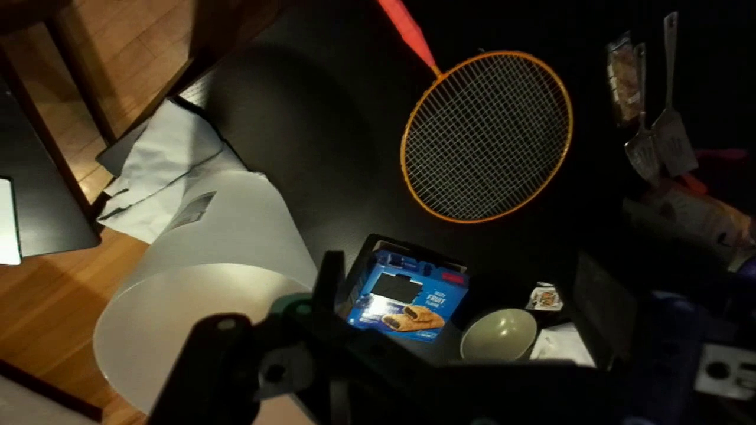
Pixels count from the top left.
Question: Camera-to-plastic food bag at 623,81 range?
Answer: The plastic food bag at 623,81 sits about 0.699 m away.

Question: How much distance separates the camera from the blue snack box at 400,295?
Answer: 0.792 m or so.

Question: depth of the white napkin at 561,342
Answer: Looks like 0.936 m.

